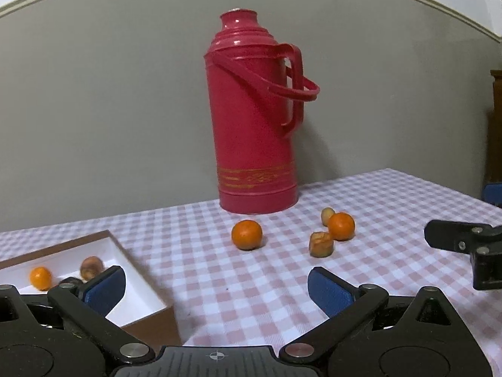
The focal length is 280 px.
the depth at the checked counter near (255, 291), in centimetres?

28.0

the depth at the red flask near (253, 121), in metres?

0.438

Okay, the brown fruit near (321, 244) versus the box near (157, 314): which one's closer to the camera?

box

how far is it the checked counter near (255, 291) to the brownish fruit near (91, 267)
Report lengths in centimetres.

19.5

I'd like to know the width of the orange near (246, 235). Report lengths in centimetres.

4.1

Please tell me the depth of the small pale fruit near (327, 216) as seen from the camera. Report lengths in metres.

0.390

